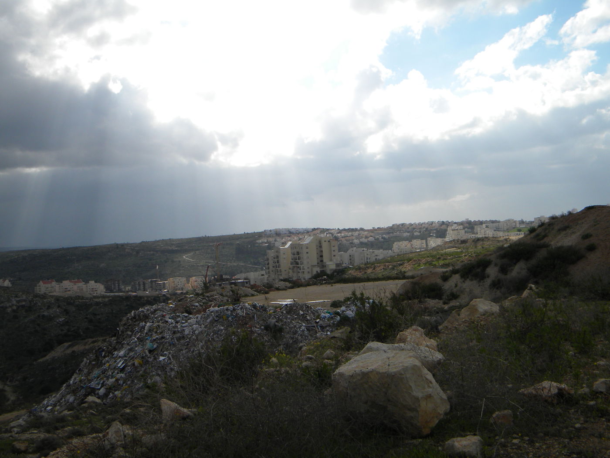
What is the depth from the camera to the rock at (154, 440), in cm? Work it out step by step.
Opposite edges: (142, 444), (164, 433)
Physical size parallel to the image plane: about 21.6 cm
Size in the image = sqrt((164 - 142)^2 + (444 - 433)^2) = 25 px
Focal length: about 720 px
Depth = focal length * physical size / size in the image = 720 * 21.6 / 25 = 622.1 cm
